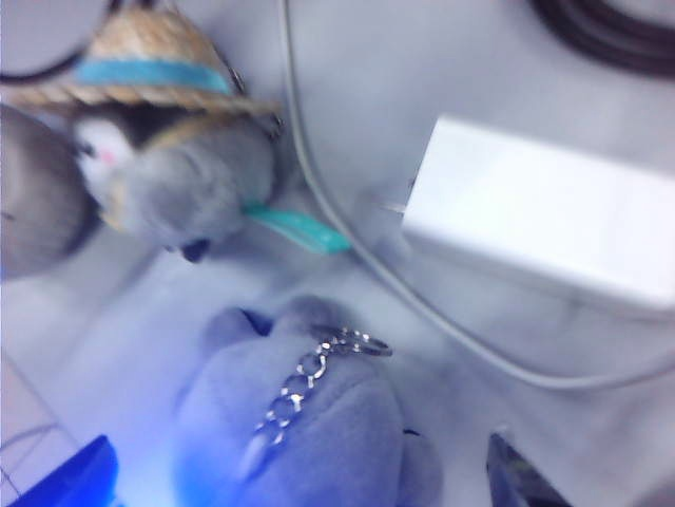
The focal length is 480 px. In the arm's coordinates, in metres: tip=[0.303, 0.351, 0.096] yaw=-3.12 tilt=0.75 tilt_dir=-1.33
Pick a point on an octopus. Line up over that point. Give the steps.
Octopus: pixel (316, 445)
Spot straight below the gripper: (313, 428)
Offset right in the picture ≈ 0.001 m
Offset up in the picture ≈ -0.004 m
Picture right, in the arm's axes = (cos(yaw), sin(yaw)) = (cos(-3.12), sin(-3.12)) = (-1.000, -0.022)
Picture up, in the arm's axes = (-sin(yaw), cos(yaw)) = (0.022, -1.000)
Move = offset right * picture right + offset up * picture up = 0.001 * (-1.000, -0.022) + (-0.004) * (0.022, -1.000) = (-0.001, 0.004) m
Goal = tip + move = (0.303, 0.351) + (-0.001, 0.004) = (0.302, 0.355) m
Distance to move = sqrt((-0.001)^2 + 0.004^2) = 0.004 m
Lined up to begin with (within 0.02 m)? 0.004 < 0.02, so yes
